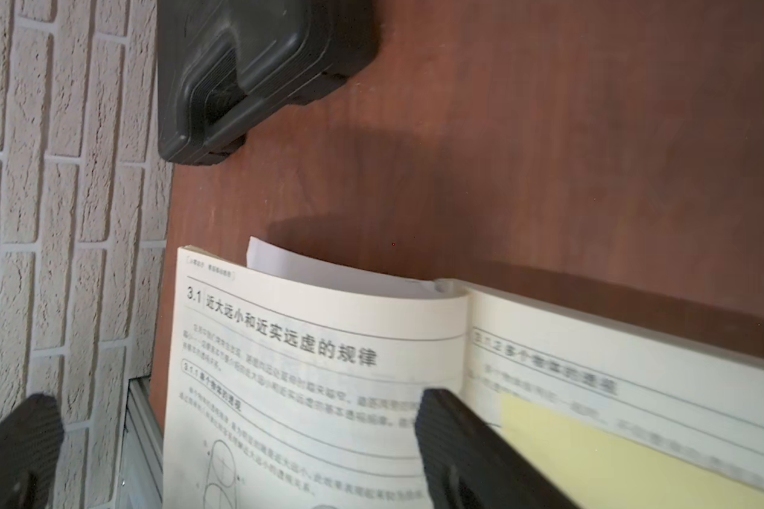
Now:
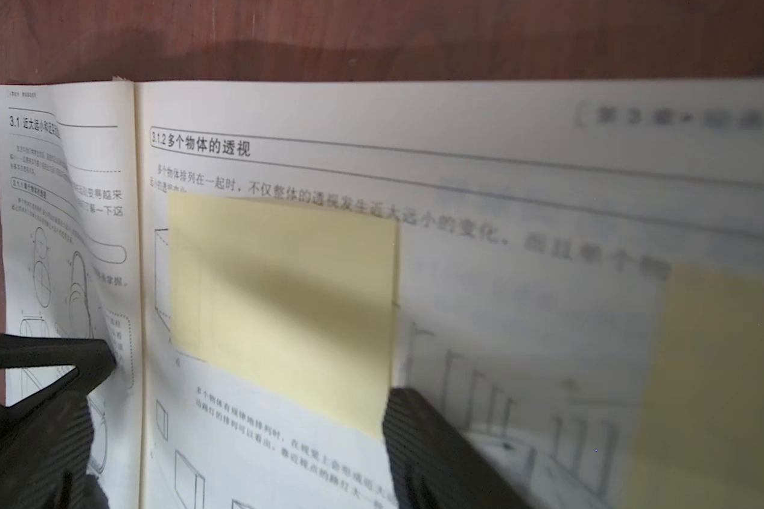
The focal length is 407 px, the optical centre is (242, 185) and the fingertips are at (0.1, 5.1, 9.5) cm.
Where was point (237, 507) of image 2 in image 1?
out of view
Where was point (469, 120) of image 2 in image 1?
out of view
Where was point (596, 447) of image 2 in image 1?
out of view
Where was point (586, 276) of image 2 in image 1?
out of view
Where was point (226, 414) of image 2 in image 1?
out of view
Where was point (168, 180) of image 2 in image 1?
[503, 383]
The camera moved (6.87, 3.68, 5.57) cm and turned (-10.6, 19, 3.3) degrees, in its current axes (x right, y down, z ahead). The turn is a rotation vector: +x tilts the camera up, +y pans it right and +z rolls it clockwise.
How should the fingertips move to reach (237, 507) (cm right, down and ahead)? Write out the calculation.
Match in image 1: out of view, so can't triangulate
Estimated depth ~ 14.2 cm
Right of the camera ~ -0.1 cm
Down from the camera ~ 10.5 cm
Offset = (right, down, depth) - fingertips = (-0.1, 10.5, 14.2) - (0.1, 5.1, 9.5) = (-0.2, 5.4, 4.7) cm
Between the fingers? no
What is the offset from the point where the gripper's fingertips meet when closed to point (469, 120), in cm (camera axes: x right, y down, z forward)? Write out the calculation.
Match in image 1: out of view, so can't triangulate
Estimated depth ~ 8.4 cm
Right of the camera = (x - centre x) * depth / focal length = (469 - 242) * 8.4 / 407 = 4.7 cm
Down from the camera = (y - centre y) * depth / focal length = (120 - 185) * 8.4 / 407 = -1.3 cm
Offset = (right, down, depth) - fingertips = (4.7, -1.3, 8.4) - (0.1, 5.1, 9.5) = (4.6, -6.4, -1.1) cm
Between the fingers? no
